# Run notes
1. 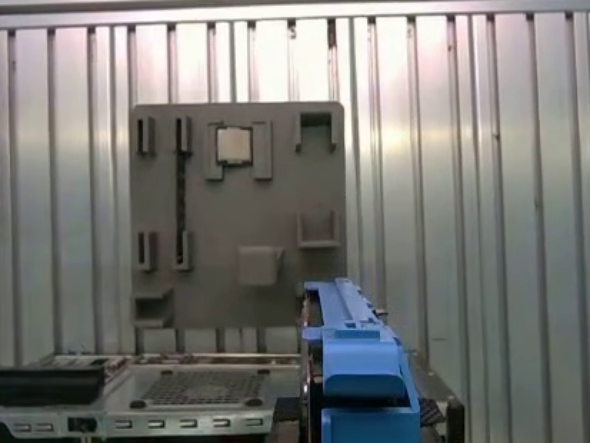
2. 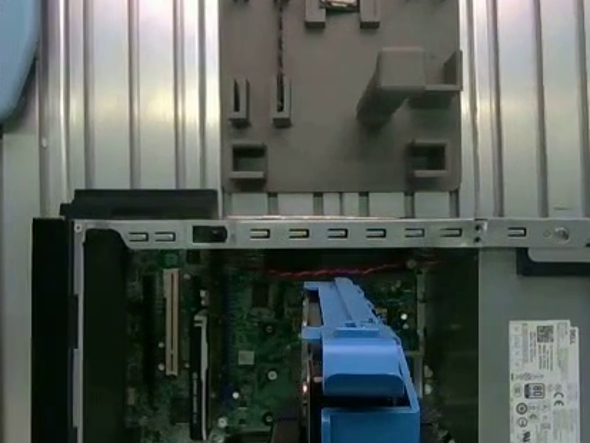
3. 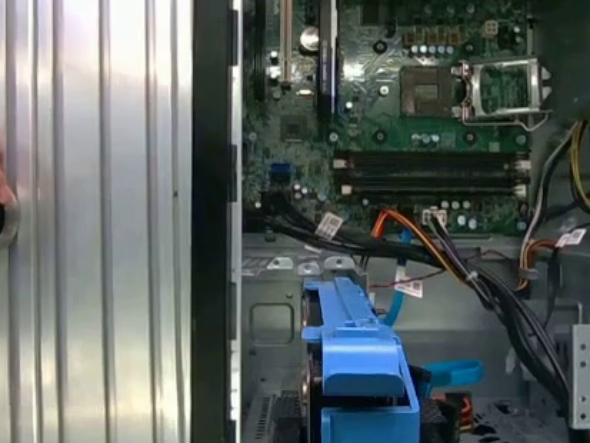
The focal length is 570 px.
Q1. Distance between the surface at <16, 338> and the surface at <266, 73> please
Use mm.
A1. 307 mm

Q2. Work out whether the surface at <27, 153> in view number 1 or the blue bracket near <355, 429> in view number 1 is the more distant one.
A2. the surface at <27, 153> in view number 1

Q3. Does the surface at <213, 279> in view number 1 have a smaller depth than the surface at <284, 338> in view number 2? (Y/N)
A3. N

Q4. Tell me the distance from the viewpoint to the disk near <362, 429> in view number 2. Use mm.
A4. 122 mm

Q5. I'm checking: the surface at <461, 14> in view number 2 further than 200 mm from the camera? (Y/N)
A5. Y

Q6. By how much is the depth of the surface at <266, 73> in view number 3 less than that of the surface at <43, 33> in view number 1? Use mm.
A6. 105 mm

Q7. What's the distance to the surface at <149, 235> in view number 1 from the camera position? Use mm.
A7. 541 mm

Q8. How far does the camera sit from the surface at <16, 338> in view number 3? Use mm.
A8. 488 mm

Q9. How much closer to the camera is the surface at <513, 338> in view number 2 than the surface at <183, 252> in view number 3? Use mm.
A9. 150 mm

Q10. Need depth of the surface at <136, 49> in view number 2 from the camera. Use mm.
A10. 502 mm

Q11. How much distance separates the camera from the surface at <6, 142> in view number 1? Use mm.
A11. 567 mm

